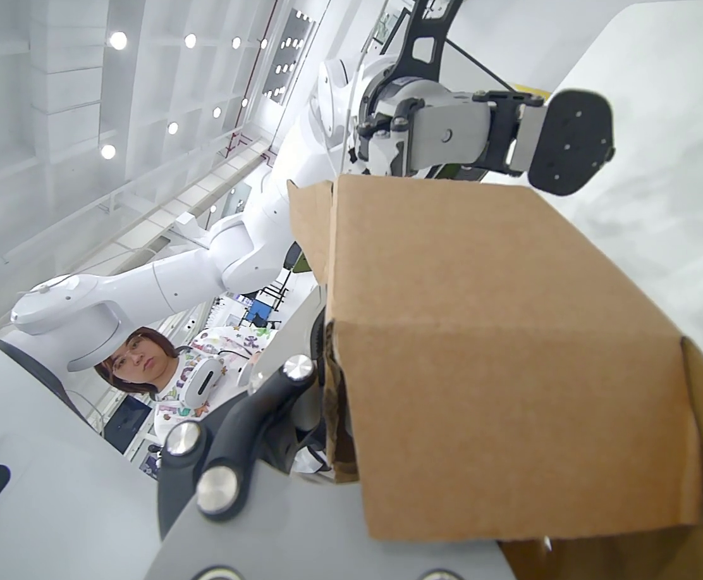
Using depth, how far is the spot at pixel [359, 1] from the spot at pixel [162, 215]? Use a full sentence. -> The spot at pixel [359, 1] and the spot at pixel [162, 215] sit about 15.4ft from each other.
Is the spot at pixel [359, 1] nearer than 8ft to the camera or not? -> No.
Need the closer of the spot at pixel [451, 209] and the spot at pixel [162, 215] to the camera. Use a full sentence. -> In this photo, of the spot at pixel [451, 209] and the spot at pixel [162, 215], the one closer to the camera is the spot at pixel [451, 209].
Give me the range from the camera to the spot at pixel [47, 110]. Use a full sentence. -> From where the picture was taken, the spot at pixel [47, 110] is about 10.2ft away.
